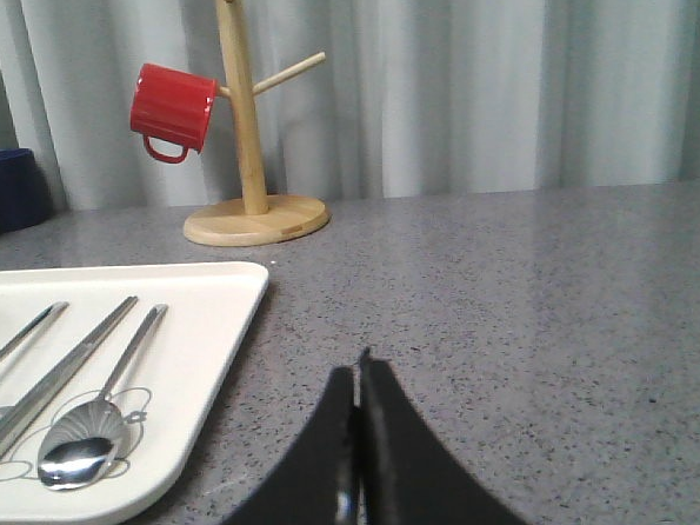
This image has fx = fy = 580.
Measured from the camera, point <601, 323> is 36.5 cm away.
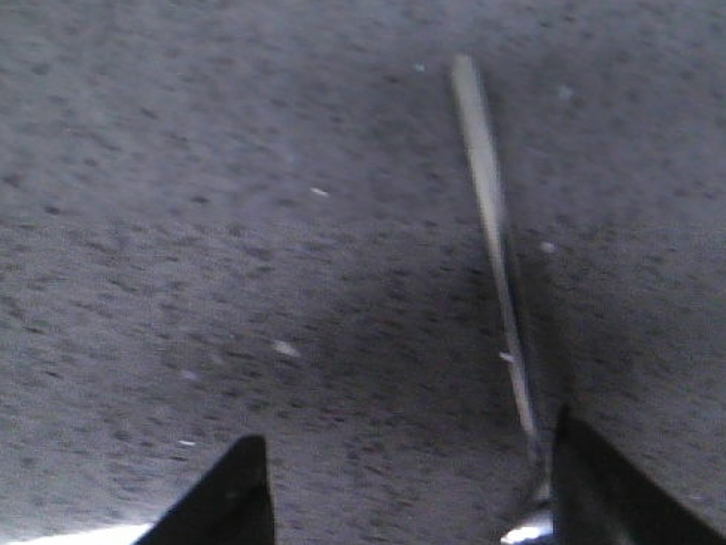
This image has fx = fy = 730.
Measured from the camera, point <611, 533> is 8.5 cm away.
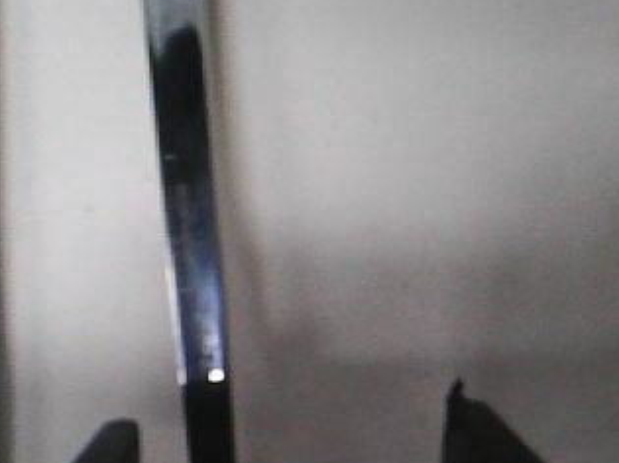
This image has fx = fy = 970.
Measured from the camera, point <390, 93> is 12.9 cm away.
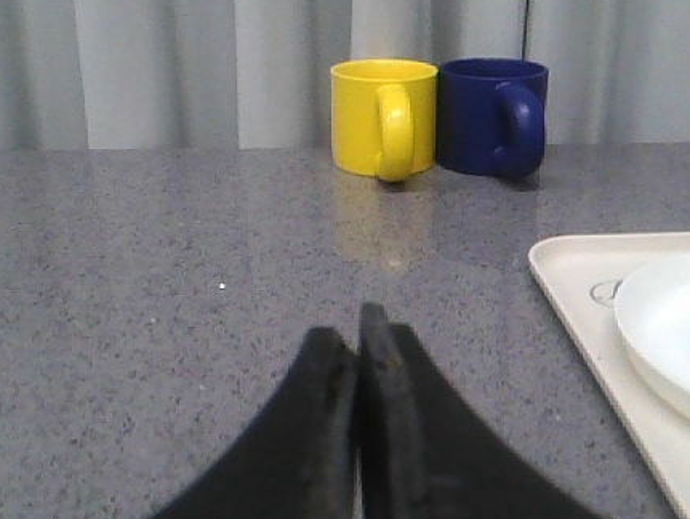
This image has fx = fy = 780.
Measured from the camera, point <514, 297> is 43.5 cm away.
